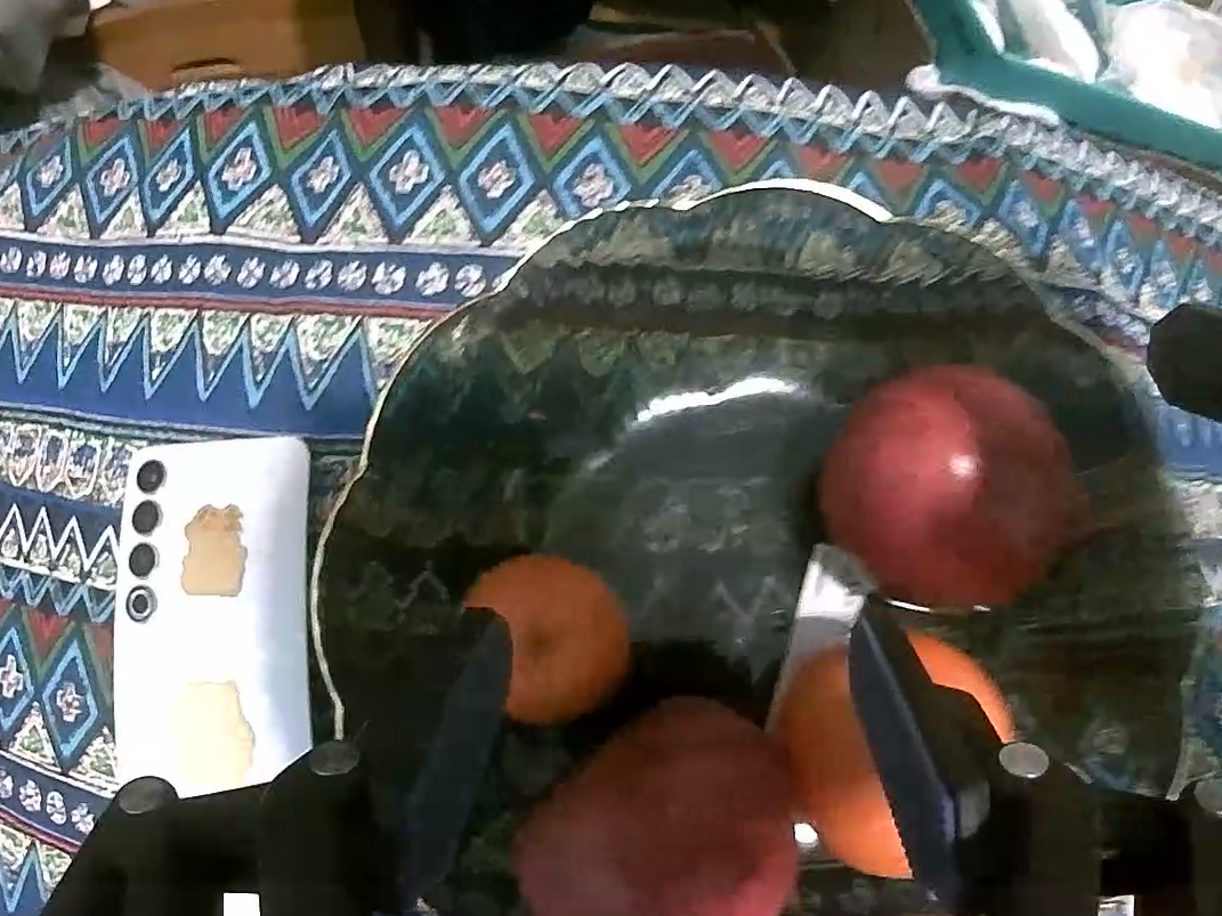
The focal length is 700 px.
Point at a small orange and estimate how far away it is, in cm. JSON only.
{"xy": [555, 640], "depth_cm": 16.4}
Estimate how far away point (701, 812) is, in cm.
13.2
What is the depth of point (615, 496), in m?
0.221
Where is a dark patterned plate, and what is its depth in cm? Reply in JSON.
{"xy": [738, 211], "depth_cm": 20.0}
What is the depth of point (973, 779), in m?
0.071
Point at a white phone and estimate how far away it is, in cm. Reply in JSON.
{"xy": [211, 617], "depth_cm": 18.0}
